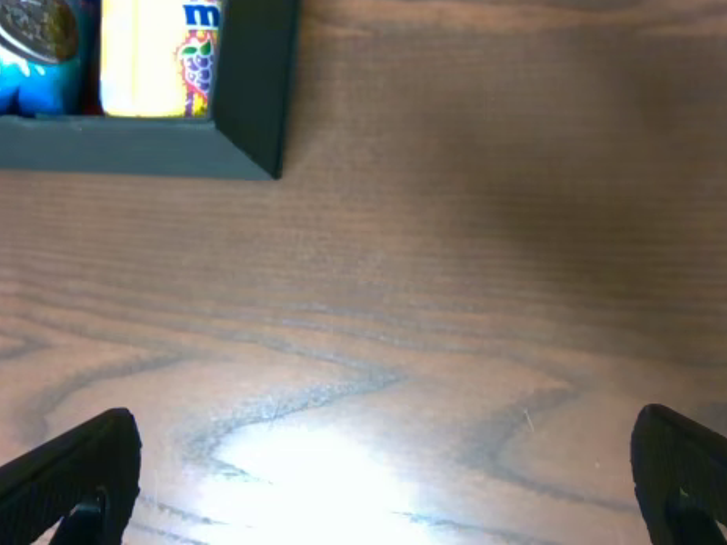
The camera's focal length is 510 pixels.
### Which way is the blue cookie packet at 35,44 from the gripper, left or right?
left

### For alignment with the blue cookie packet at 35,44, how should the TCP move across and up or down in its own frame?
left by 148 millimeters, up by 65 millimeters

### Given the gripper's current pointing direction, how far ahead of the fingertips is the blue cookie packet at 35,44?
around 162 millimeters

